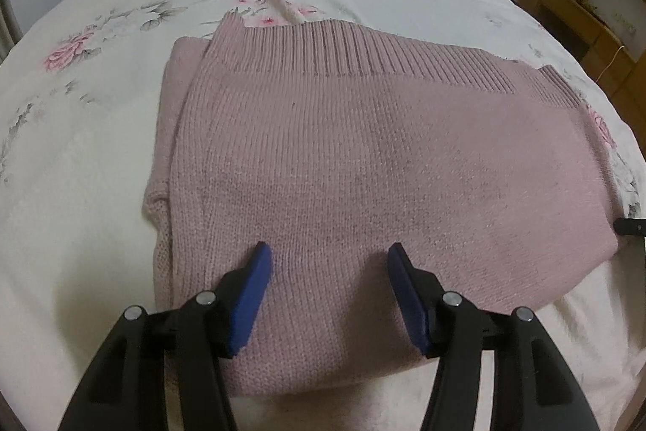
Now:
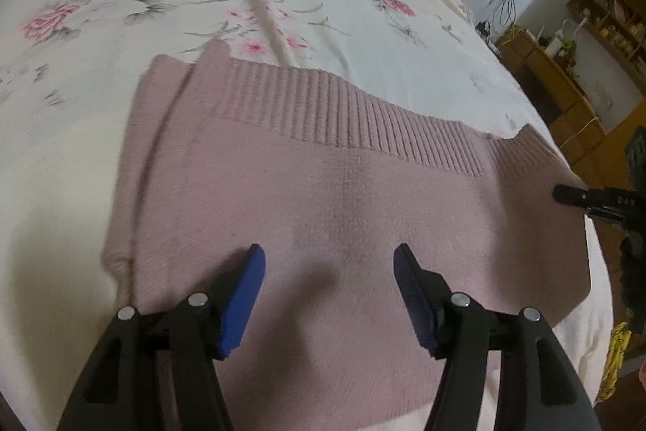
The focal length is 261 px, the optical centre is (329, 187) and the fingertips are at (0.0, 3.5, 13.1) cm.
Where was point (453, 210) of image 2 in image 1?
[490, 120]
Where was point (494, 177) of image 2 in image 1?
[527, 95]
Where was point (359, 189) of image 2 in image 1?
[390, 105]
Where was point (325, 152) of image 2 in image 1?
[350, 81]
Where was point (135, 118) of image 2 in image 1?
[165, 90]
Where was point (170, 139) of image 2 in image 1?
[200, 94]
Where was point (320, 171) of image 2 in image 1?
[348, 96]
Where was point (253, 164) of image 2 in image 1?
[282, 99]
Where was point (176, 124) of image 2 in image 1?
[201, 82]
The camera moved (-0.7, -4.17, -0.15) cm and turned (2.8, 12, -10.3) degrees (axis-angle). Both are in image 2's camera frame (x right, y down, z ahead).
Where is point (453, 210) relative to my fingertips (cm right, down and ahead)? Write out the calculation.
Match in image 1: (490, 120)
Lens distortion: too large to triangulate
Estimated depth ≈ 20.1 cm
Right of the camera ≈ 10.4 cm
Down from the camera ≈ 1.9 cm
Offset = (right, down, depth) - fingertips = (10.4, 1.9, 20.1) - (0.0, 3.5, 13.1) = (10.4, -1.6, 7.0) cm
Would closing now pinch that exact spot? no
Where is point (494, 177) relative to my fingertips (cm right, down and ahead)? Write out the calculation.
Match in image 1: (527, 95)
Lens distortion: too large to triangulate
Estimated depth ≈ 25.0 cm
Right of the camera ≈ 18.5 cm
Down from the camera ≈ -1.2 cm
Offset = (right, down, depth) - fingertips = (18.5, -1.2, 25.0) - (0.0, 3.5, 13.1) = (18.5, -4.7, 11.9) cm
Would closing now pinch that exact spot? no
